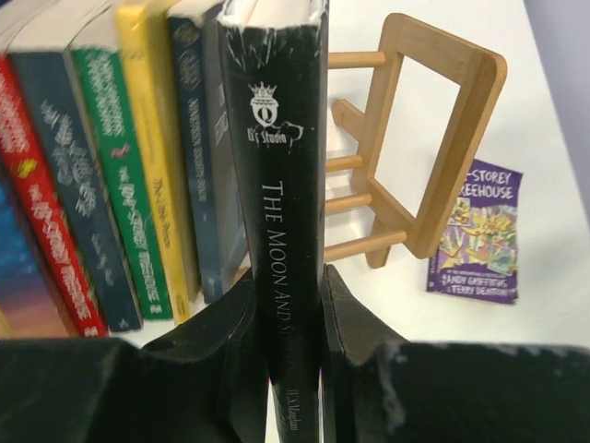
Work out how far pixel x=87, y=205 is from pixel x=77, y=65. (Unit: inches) approx 2.9 in
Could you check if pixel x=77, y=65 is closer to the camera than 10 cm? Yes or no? No.
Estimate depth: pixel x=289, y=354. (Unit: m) I'd say 0.108 m.
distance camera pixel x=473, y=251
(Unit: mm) About 533 mm from the camera.
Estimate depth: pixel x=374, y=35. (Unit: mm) 555 mm or so.
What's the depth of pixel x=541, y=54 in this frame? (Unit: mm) I'd estimate 692 mm.
